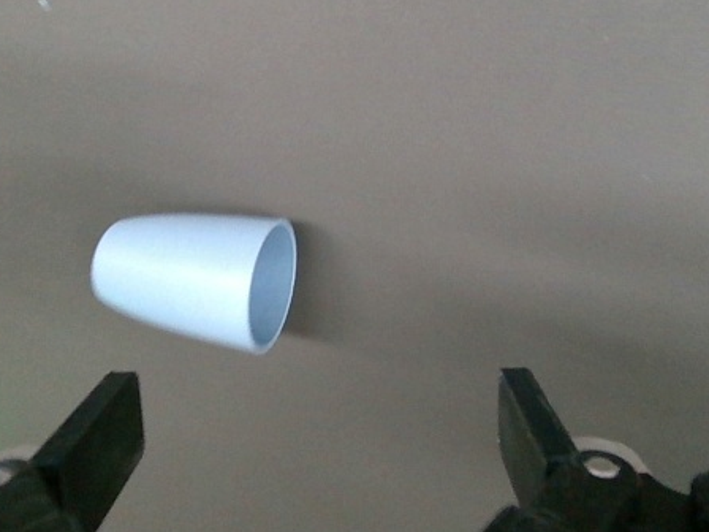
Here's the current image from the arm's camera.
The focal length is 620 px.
Query: Across, is the cup bigger than 5.3 centimetres? (Y/N)
Result: Y
Query: What is the real-world size of the cup at its longest (centimeters)? Tell me briefly.
Result: Around 11.9 centimetres long.
Query: What's the camera's distance to the cup (centimeters)? Tell me briefly.
Result: I'd say 34.2 centimetres.
